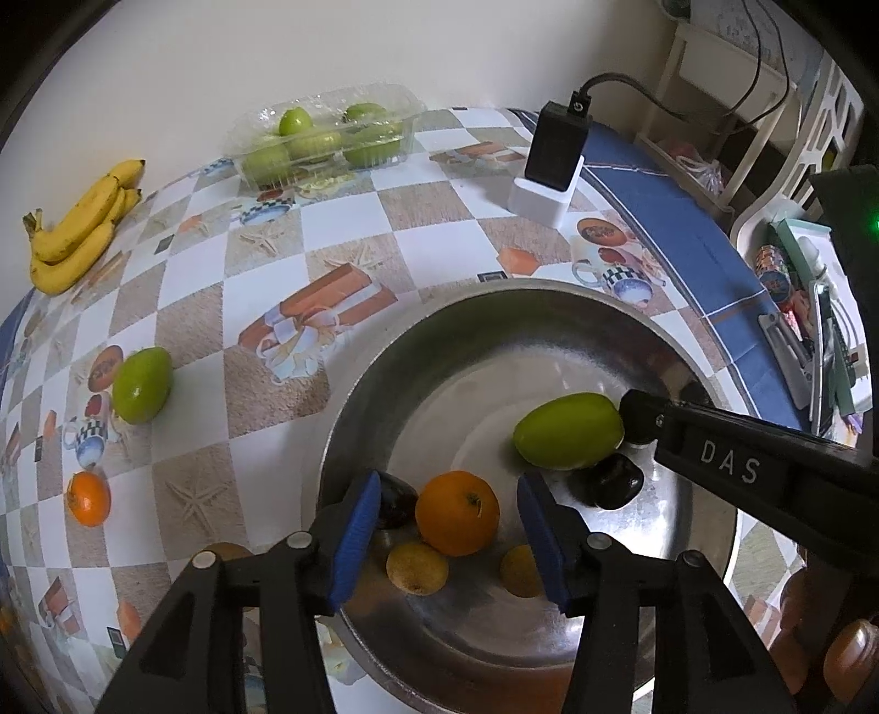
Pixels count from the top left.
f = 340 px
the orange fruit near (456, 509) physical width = 0.035 meters
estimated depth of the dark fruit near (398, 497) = 0.138 meters
